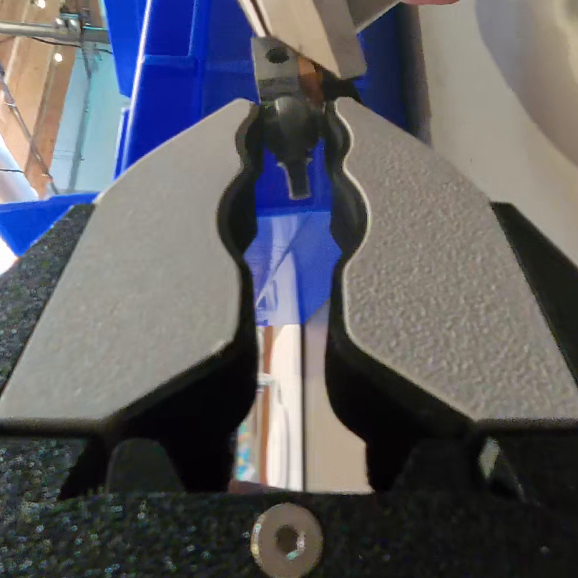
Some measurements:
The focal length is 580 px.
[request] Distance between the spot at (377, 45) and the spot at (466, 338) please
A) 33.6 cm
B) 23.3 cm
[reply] B
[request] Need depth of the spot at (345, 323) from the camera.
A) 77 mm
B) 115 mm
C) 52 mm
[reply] A
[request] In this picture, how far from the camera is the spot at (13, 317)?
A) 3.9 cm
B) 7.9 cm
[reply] B
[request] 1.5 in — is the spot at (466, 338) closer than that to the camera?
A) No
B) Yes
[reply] A
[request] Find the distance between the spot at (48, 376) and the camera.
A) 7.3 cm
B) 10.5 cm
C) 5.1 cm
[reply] A
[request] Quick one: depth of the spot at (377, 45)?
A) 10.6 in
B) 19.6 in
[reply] A
